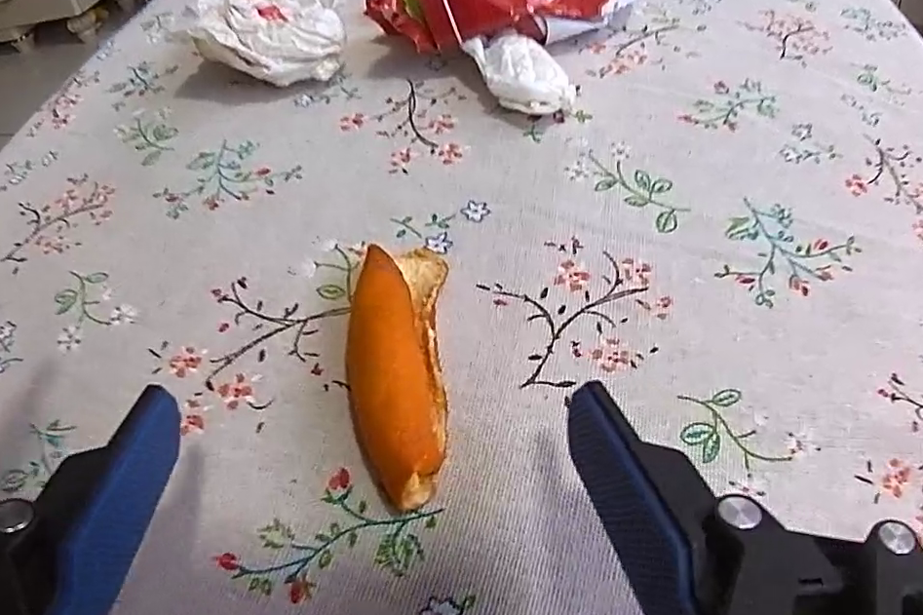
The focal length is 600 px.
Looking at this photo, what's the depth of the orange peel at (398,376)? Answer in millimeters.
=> 135 mm.
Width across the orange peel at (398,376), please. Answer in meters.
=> 0.023 m.
